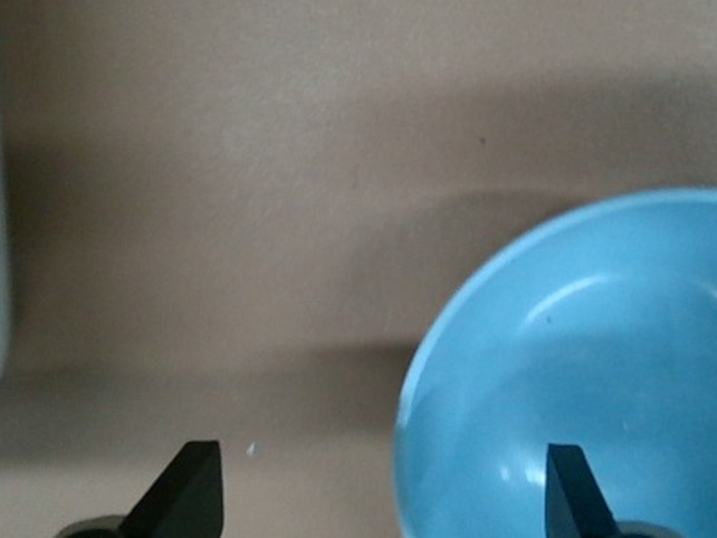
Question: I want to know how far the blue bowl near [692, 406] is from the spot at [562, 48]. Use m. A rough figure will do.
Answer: 0.11 m

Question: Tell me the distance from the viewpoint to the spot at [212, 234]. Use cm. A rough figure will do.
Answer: 22 cm

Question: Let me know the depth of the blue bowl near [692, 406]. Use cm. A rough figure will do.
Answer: 20 cm

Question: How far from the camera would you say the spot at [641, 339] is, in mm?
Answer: 200 mm

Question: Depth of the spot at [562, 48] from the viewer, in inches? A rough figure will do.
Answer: 8 in

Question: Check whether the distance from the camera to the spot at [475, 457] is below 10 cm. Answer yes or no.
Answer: no

